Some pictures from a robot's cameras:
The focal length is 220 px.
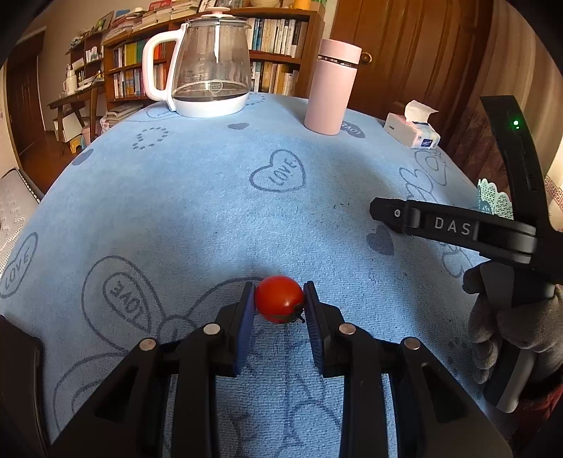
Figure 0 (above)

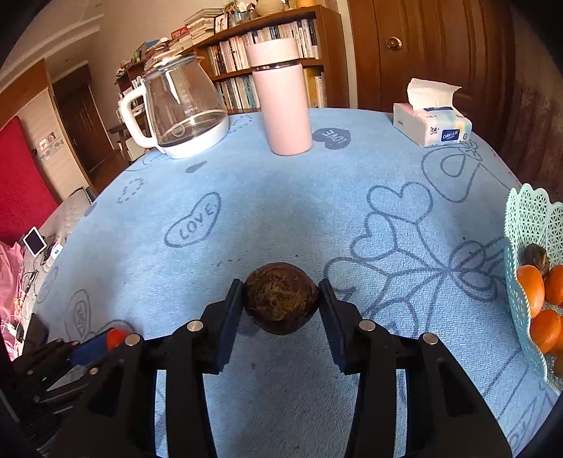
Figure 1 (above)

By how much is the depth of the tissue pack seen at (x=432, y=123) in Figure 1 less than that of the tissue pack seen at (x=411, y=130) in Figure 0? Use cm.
12.6 cm

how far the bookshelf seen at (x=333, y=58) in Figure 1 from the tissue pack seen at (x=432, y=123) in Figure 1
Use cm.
~75.2 cm

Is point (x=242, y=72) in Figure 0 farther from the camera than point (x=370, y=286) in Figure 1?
yes

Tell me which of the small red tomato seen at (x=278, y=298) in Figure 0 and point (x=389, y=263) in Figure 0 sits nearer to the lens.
the small red tomato seen at (x=278, y=298) in Figure 0

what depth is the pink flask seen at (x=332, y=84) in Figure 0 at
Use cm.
~26.1 cm

